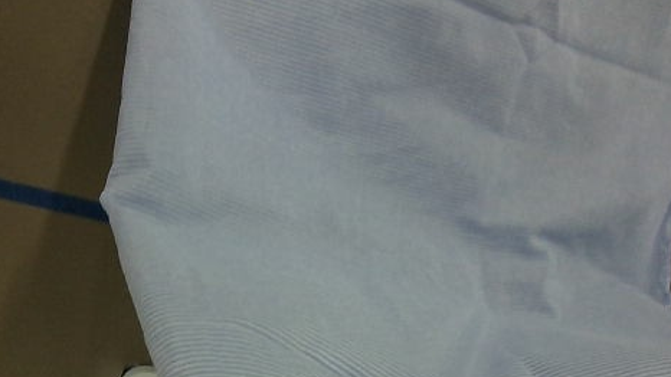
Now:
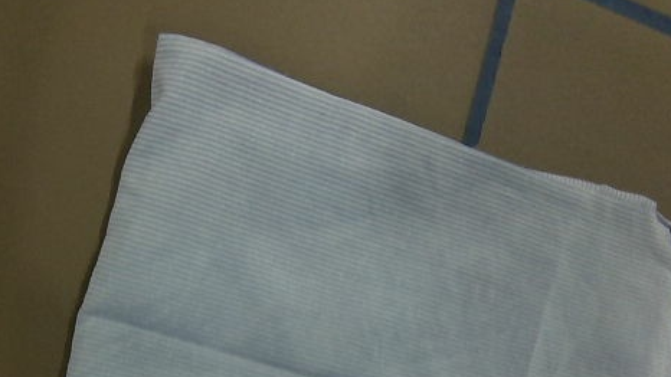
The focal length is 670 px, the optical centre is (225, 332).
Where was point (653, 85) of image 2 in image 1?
out of view
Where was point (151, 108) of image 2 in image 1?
out of view
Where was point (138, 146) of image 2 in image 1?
out of view
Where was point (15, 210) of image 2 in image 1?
out of view
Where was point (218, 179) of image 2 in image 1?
out of view
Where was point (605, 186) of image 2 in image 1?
out of view
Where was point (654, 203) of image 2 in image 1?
out of view
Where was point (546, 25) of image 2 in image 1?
out of view
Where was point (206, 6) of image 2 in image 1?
out of view
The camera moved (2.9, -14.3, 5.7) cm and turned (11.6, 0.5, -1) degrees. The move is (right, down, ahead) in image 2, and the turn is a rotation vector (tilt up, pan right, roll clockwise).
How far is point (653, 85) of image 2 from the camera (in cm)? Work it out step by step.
Same point in image 1: out of view, so can't triangulate
Depth by eye: about 36.7 cm
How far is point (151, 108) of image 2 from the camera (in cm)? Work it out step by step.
Same point in image 1: out of view, so can't triangulate
Depth by eye: about 31.1 cm
